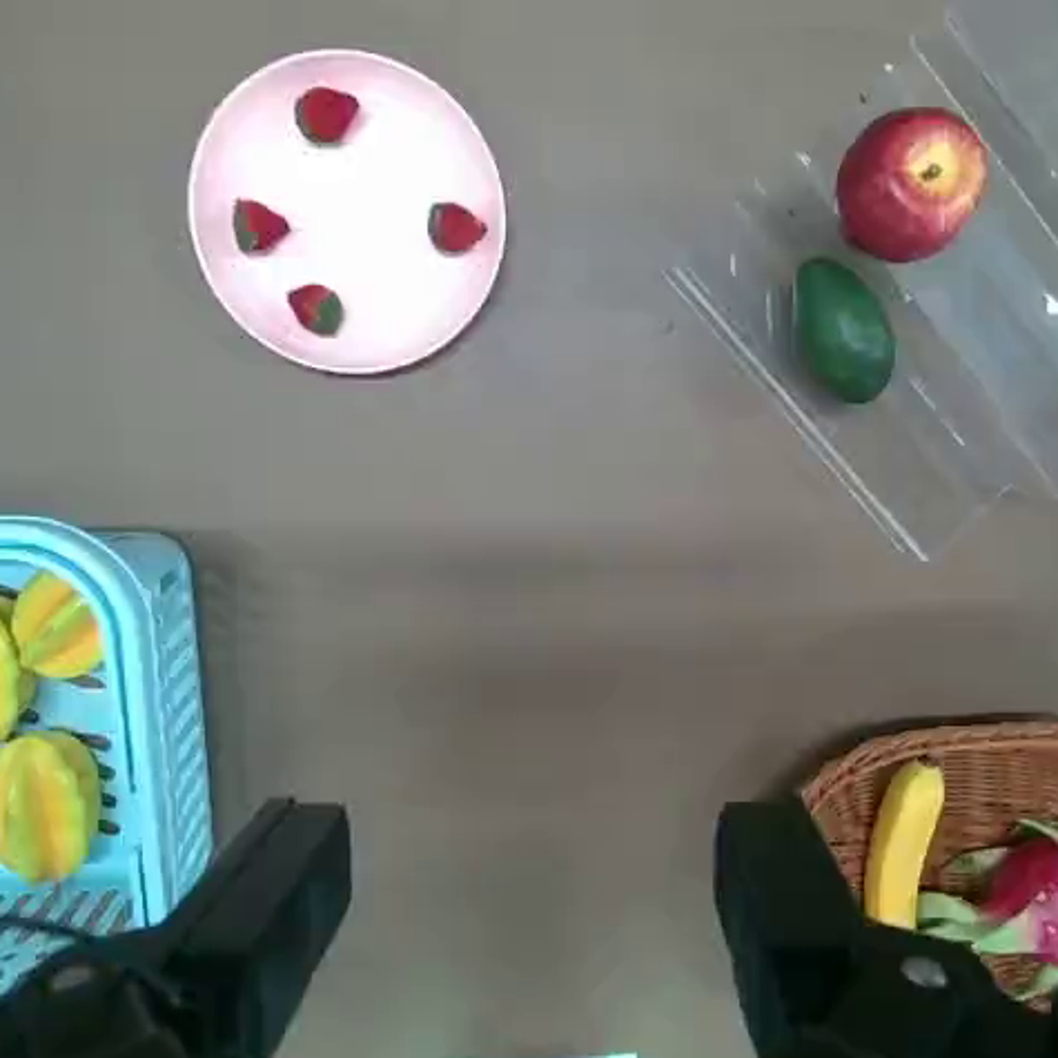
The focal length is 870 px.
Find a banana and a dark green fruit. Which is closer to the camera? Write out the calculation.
Banana: pixel (900, 836), depth ≈ 64.1 cm
Dark green fruit: pixel (843, 332), depth ≈ 54.0 cm
Comparison: 54.0 < 64.1
Answer: dark green fruit
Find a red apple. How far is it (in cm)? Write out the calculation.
Pixel: (909, 183)
Edges: (849, 147), (967, 218)
Span in the image = √((967 - 849)² + (218 - 147)²) = 138 px
Actual span ≈ 7.4 cm
Depth = focal length · actual span / span in the image = 870 · 7.4 / 138 = 46.7 cm
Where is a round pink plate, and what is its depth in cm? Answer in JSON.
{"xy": [355, 292], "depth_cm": 57.2}
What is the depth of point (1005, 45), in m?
0.458
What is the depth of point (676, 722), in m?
0.665
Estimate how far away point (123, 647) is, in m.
0.427
